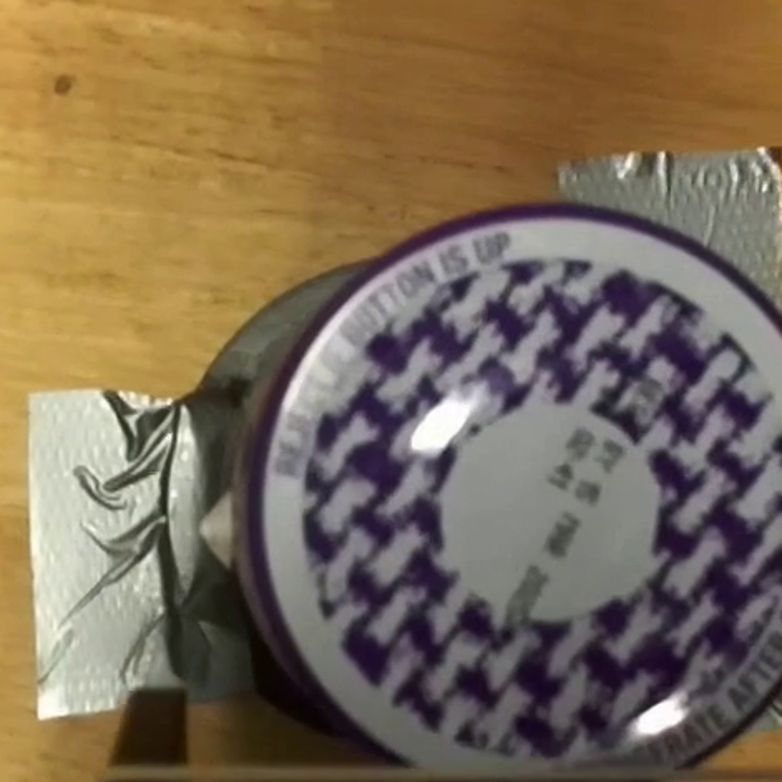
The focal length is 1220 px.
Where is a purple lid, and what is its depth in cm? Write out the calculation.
Location: (540, 485)
Opposite edges: (445, 766), (648, 223)
Size in the image = √((648 − 445)² + (766 − 223)²) = 580 px
Real size ≈ 6.3 cm
Depth = focal length × real size / size in the image = 1220 × 6.3 / 580 = 13.3 cm
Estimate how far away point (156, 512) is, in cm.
26.6
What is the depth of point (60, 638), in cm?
26.9
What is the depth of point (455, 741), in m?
0.13
